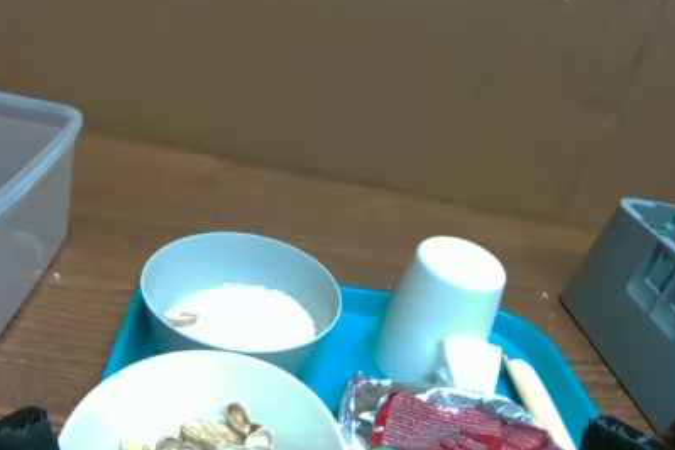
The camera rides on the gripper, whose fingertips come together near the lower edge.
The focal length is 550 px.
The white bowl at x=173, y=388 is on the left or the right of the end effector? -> left
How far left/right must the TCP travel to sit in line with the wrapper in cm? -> right by 4.3
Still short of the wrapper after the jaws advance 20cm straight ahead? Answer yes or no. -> no
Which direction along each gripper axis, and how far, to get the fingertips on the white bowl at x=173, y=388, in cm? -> left by 7.1, down by 10.8, forward by 13.8
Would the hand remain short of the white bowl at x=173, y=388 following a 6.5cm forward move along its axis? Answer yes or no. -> yes
